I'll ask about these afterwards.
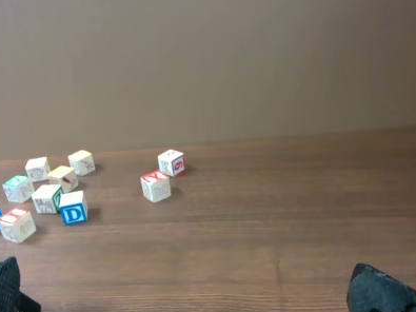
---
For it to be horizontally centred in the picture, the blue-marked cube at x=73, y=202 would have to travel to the right.
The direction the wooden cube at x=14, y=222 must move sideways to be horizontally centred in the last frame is right.
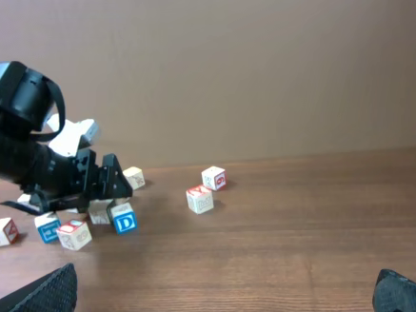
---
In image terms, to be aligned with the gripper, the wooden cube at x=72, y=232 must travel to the right.
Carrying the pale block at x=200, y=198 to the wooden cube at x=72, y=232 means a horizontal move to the left in the frame.
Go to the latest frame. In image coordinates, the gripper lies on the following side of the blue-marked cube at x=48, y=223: right.
